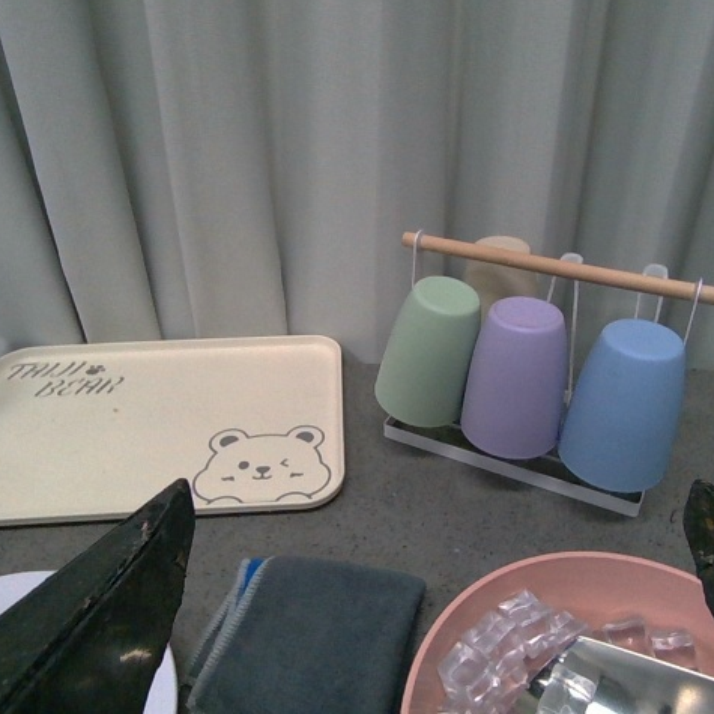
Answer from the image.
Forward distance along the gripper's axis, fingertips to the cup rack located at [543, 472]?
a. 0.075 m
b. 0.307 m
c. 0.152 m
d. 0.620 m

b

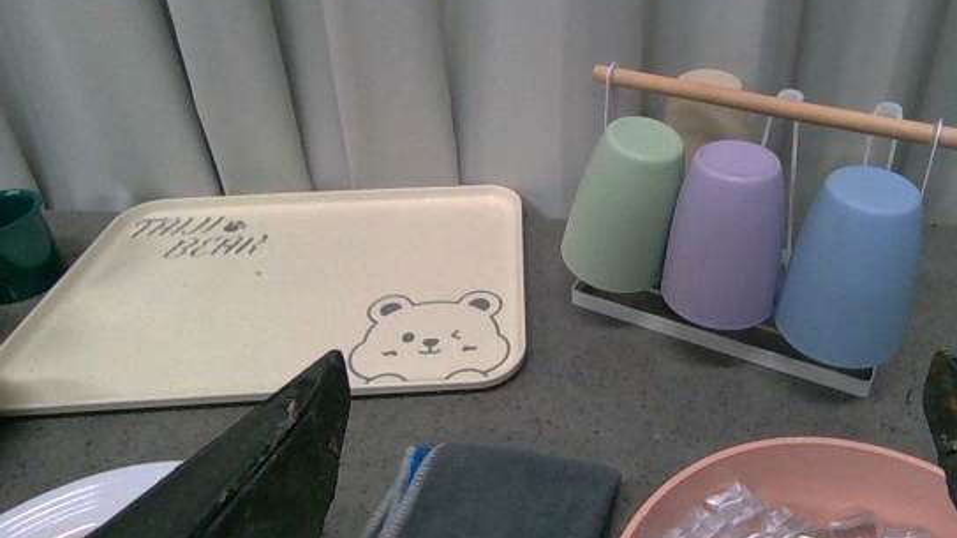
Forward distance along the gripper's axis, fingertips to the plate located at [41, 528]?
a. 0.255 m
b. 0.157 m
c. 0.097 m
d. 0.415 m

b

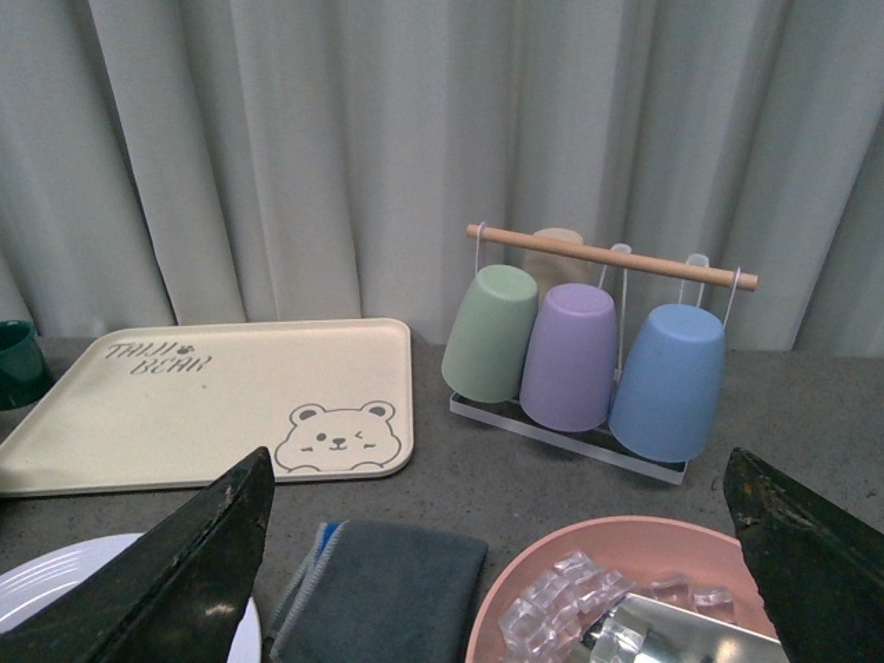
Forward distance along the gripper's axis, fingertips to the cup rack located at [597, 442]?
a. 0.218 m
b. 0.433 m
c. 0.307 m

c

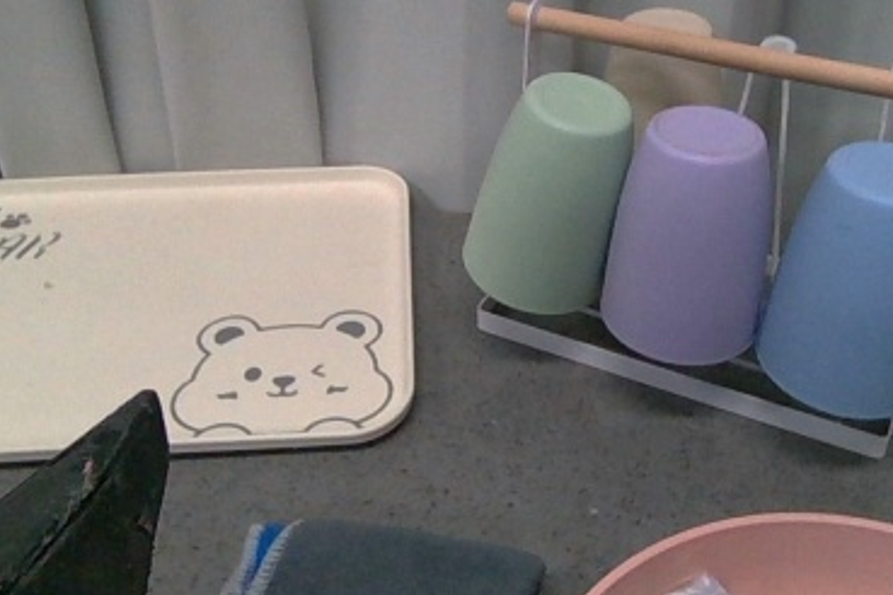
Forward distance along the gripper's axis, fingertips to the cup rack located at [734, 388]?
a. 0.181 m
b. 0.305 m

b

